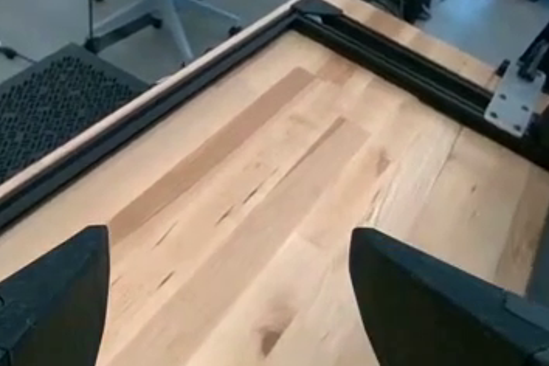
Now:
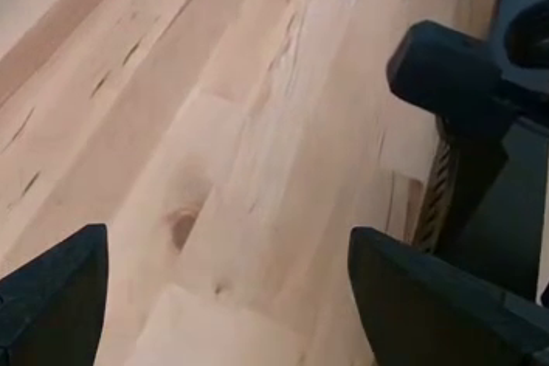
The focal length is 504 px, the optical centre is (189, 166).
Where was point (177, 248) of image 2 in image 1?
[263, 355]
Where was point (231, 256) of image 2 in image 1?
out of view
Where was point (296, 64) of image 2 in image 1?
hidden
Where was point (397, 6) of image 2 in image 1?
[466, 198]
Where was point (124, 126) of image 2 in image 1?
[238, 251]
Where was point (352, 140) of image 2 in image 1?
hidden
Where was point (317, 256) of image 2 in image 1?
out of view
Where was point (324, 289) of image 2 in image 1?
out of view
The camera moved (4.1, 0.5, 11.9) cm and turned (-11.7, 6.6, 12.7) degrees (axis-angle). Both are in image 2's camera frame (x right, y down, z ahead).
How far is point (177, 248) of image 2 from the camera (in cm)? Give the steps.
Same point in image 1: (263, 355)
Lens distortion: small
Without the rotation = (263, 355) rotated by (11.7, -6.6, -12.7) degrees = (229, 230)
Shift in x = 229 − 177 = 52 px
Pixels from centre = 229 − 189 = 40 px
Depth = (focal length × move right − pixels from centre × move ahead) / shift = (504 × 4.1 − 40 × 11.9) / 52 = (2066.4 − 476) / 52 = 1590.4 / 52 = 30.6 cm
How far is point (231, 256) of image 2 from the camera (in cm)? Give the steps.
Same point in image 1: out of view, so can't triangulate
Depth ≈ 29.9 cm
